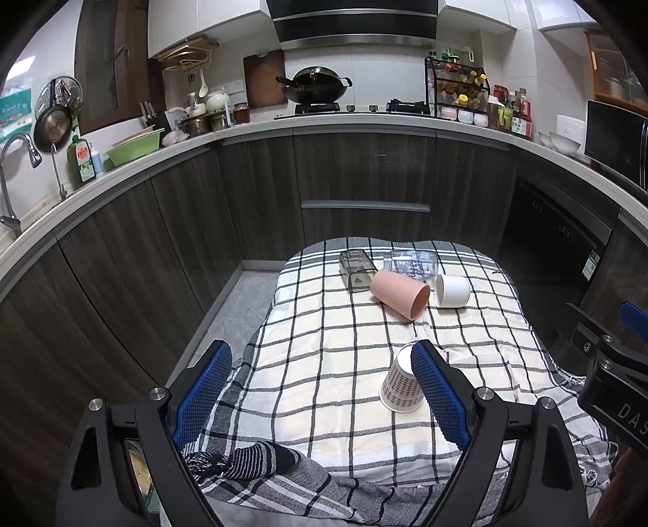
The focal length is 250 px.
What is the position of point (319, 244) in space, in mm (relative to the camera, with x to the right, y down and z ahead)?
(-4, -86, 694)

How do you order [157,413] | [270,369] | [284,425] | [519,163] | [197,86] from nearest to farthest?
[157,413]
[284,425]
[270,369]
[519,163]
[197,86]

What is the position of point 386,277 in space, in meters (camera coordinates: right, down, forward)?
(0.128, 0.004, 0.472)

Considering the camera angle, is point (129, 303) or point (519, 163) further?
point (519, 163)

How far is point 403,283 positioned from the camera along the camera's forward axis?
44.1cm

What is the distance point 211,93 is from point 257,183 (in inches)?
30.68

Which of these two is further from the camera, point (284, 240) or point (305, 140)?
point (284, 240)

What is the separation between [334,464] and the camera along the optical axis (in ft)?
0.841

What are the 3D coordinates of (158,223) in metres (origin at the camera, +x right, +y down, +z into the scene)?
(-0.562, -0.179, 0.718)

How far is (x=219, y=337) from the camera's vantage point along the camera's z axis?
1.053 meters

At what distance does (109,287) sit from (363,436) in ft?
2.383

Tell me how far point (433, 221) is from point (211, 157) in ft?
3.465

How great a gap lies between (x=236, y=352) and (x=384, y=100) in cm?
156.8

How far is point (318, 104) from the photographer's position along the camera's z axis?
1.021 metres

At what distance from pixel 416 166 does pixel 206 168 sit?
2.966 feet

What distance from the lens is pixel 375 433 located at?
11.37 inches

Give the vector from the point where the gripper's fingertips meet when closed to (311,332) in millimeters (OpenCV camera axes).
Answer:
(-17, 70, 319)

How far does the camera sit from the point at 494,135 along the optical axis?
2.333 feet

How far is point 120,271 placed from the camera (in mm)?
562

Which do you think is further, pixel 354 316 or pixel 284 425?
pixel 354 316

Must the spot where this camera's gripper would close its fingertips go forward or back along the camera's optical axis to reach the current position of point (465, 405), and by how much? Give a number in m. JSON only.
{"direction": "back", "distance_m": 0.067}

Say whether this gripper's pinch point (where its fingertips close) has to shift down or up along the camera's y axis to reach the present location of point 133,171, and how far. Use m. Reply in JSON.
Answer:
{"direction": "up", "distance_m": 0.347}

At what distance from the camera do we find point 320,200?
108.4 cm

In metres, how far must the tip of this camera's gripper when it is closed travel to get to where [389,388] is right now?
0.235

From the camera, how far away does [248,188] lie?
110.4 cm

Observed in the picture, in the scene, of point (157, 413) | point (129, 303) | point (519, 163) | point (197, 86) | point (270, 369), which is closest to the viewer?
point (157, 413)

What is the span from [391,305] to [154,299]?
75.7 cm
